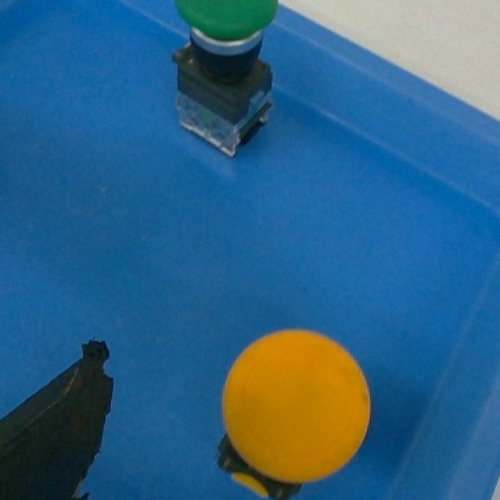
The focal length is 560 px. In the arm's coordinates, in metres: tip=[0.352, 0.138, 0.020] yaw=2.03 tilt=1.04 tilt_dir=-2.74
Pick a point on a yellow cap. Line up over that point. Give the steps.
Yellow cap: at (294, 405)
Spot straight below the gripper: (304, 420)
Gap right in the picture ≈ -0.002 m
Gap up in the picture ≈ 0.004 m
Picture right, in the arm's axes = (cos(yaw), sin(yaw)) = (cos(2.03), sin(2.03)) = (-0.443, 0.896)
Picture up, in the arm's axes = (-sin(yaw), cos(yaw)) = (-0.896, -0.443)
Move = gap right × picture right + gap up × picture up = -0.002 × (-0.443, 0.896) + 0.004 × (-0.896, -0.443) = (-0.003, -0.004) m
New position = tip + move = (0.352, 0.138) + (-0.003, -0.004) = (0.349, 0.134) m
Distance to move = √((-0.003)² + (-0.004)²) = 0.005 m
Lined up to begin with (within 0.02 m)? 0.005 < 0.02, so yes
